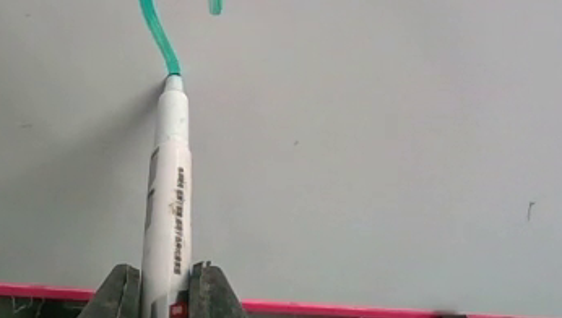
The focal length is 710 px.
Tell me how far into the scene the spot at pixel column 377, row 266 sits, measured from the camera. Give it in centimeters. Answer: About 27.3 cm.
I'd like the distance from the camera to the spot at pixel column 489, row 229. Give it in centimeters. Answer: About 27.3 cm.
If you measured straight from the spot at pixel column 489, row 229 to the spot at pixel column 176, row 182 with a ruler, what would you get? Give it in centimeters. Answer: About 15.5 cm.
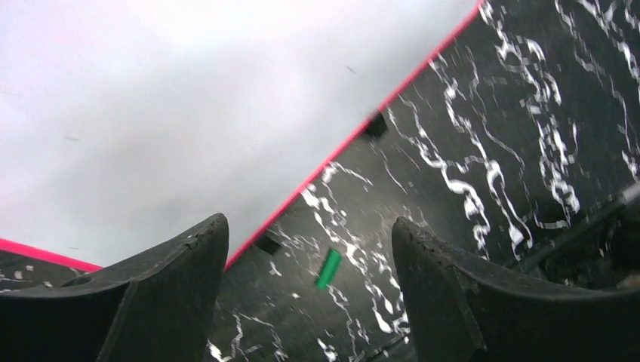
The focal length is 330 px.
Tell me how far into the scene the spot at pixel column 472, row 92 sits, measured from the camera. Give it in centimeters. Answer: About 36.1 cm.
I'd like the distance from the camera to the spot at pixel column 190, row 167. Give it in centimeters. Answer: About 21.3 cm.
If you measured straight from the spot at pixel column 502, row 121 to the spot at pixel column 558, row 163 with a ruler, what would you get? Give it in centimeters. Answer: About 8.2 cm.
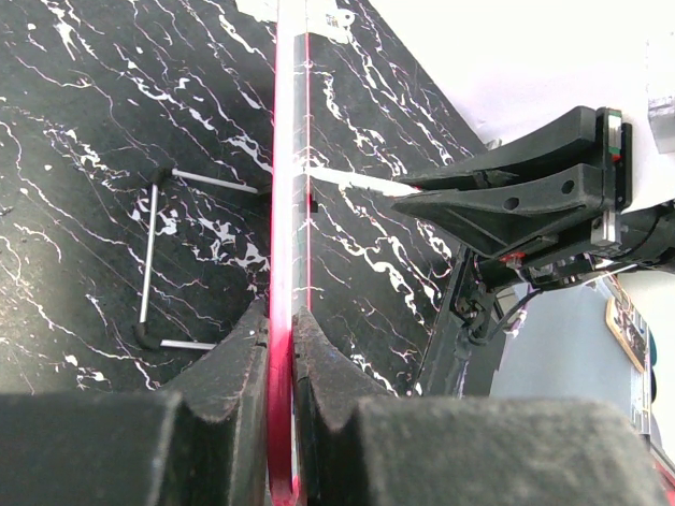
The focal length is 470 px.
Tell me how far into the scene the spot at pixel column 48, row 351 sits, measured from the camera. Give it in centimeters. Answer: About 29.3 cm.
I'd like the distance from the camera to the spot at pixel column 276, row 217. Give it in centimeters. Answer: About 13.0 cm.
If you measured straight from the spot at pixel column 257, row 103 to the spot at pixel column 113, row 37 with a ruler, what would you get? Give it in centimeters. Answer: About 15.2 cm.
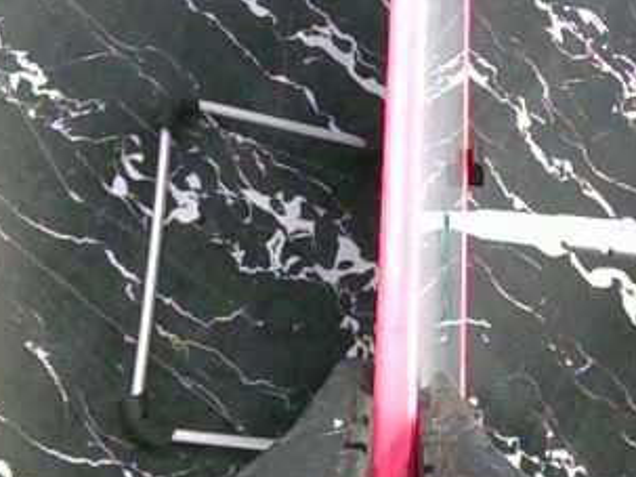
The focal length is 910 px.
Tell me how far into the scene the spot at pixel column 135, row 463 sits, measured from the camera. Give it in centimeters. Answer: About 35.9 cm.
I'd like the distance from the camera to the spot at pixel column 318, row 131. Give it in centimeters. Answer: About 45.1 cm.
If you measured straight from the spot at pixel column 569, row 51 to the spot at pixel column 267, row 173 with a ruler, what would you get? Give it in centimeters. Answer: About 24.9 cm.
